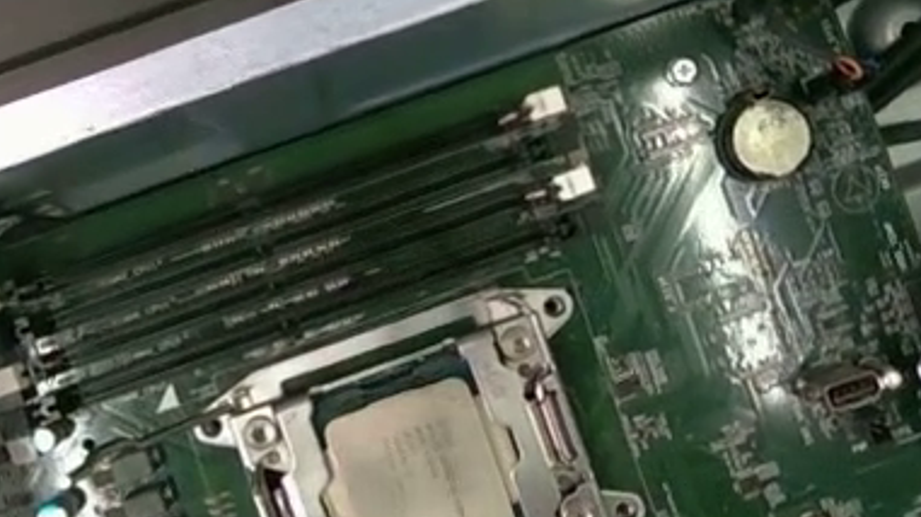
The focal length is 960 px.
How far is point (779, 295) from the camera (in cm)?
24.8
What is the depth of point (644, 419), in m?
0.25
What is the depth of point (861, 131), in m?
0.25
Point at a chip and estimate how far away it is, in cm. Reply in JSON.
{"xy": [409, 457], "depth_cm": 24.0}
